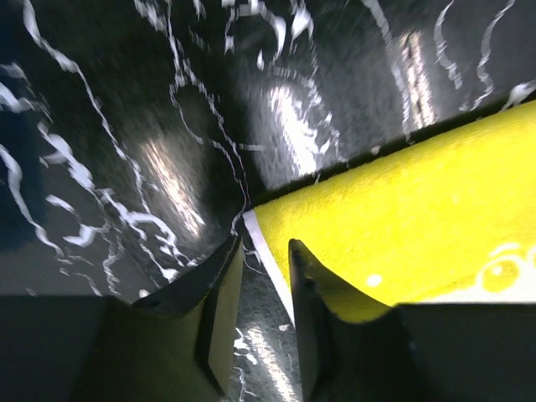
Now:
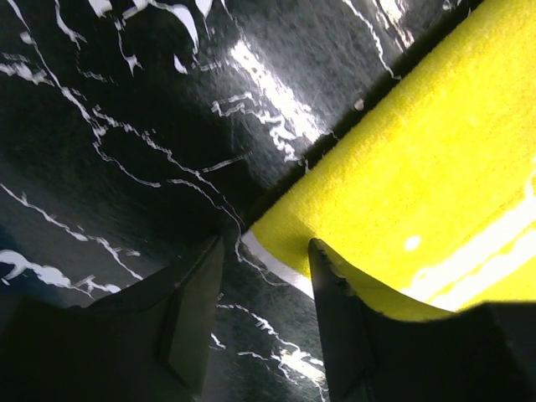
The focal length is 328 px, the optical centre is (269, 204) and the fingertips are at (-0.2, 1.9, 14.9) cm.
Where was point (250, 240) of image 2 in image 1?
[250, 218]
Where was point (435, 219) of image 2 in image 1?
[399, 267]
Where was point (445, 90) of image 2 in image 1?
[442, 163]
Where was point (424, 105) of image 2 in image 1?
[423, 167]
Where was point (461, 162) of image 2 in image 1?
[435, 228]
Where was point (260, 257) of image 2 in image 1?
[251, 236]
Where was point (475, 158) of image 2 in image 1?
[446, 231]
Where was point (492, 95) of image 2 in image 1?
[476, 185]
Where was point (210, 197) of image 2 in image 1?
[234, 169]
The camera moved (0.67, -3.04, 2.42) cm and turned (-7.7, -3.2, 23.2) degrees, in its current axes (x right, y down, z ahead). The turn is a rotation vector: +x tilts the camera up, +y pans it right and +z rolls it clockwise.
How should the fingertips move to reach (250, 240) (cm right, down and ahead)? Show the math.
Same point in image 1: (250, 218)
Lens distortion: small
Corrected for the turn = (250, 218) rotated by (7.7, 3.2, -23.2) degrees = (266, 178)
Disparity in y = 178 − 240 = -62 px
Pixels from centre = 178 − 204 = -26 px
Depth = (focal length × move down − pixels from centre × move ahead) ÷ disparity = (328 × (-3.04) − (-26) × 2.42) ÷ (-62) = (-997.12 − (-62.92)) ÷ (-62) = -934.2 ÷ (-62) = 15.1 cm
Right of the camera = (x − centre x) × depth ÷ focal length = (250 − 269) × 15.1 ÷ 328 = -0.9 cm
Down from the camera = (y − centre y) × depth ÷ focal length = (240 − 204) × 15.1 ÷ 328 = 1.7 cm
From the fingertips = (right, down, depth) − fingertips = (-0.9, 1.7, 15.1) − (-0.2, 1.9, 14.9) = (-0.7, -0.2, 0.2) cm
Between the fingers? yes
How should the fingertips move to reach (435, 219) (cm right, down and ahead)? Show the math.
Same point in image 1: (399, 267)
Lens distortion: small
Corrected for the turn = (399, 267) rotated by (7.7, 3.2, -23.2) degrees = (425, 164)
Disparity in y = 164 − 219 = -55 px
Pixels from centre = 164 − 204 = -40 px
Depth = (focal length × move down − pixels from centre × move ahead) ÷ disparity = (328 × (-3.04) − (-40) × 2.42) ÷ (-55) = (-997.12 − (-96.8)) ÷ (-55) = -900.32 ÷ (-55) = 16.4 cm
Right of the camera = (x − centre x) × depth ÷ focal length = (435 − 269) × 16.4 ÷ 328 = 8.3 cm
Down from the camera = (y − centre y) × depth ÷ focal length = (219 − 204) × 16.4 ÷ 328 = 0.7 cm
From the fingertips = (right, down, depth) − fingertips = (8.3, 0.7, 16.4) − (-0.2, 1.9, 14.9) = (8.5, -1.2, 1.5) cm
Between the fingers? no
